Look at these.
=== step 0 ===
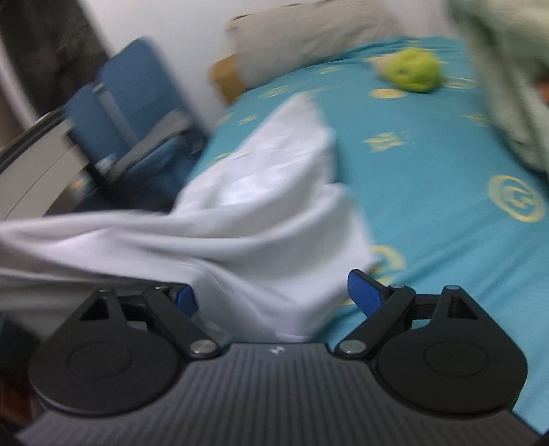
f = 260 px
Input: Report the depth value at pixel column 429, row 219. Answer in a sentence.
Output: Pixel column 429, row 219 sits about 9.0 inches away.
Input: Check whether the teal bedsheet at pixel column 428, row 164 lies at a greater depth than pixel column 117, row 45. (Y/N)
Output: N.
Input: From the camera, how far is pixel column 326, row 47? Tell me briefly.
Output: 31.9 inches or so.
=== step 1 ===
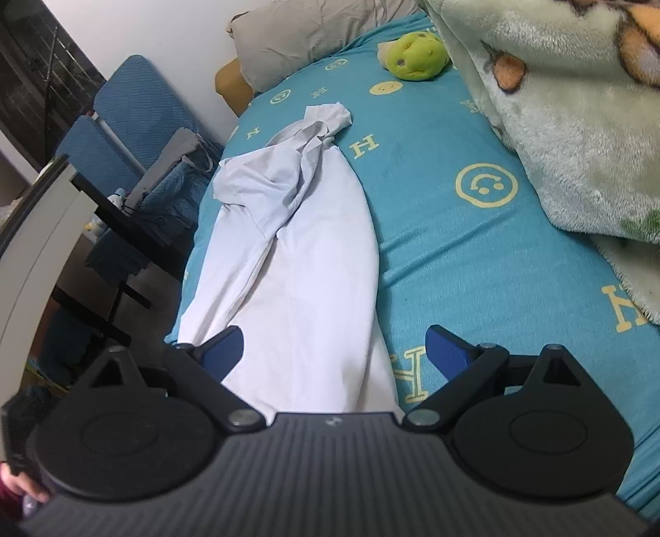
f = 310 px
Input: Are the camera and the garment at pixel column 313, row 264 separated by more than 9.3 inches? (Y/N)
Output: Y.
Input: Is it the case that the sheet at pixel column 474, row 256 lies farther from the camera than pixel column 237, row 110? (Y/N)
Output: N.
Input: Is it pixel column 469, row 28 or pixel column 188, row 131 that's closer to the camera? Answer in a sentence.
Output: Pixel column 469, row 28 sits closer.
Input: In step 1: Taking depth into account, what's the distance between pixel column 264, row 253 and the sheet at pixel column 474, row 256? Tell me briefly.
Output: About 9.5 inches, straight-line.
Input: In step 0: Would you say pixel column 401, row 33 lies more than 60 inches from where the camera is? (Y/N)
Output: N.
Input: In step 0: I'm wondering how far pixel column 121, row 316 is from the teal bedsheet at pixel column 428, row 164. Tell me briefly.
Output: ~13.5 inches
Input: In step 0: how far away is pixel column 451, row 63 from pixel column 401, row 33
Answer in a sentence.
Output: It comes to 14.9 inches.
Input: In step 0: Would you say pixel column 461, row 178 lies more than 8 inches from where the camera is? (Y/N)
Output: Y.
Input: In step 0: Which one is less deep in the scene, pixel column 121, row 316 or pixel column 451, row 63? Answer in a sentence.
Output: Pixel column 121, row 316 is nearer.
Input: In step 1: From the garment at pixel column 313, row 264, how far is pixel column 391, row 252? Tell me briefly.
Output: About 3.1 inches, straight-line.
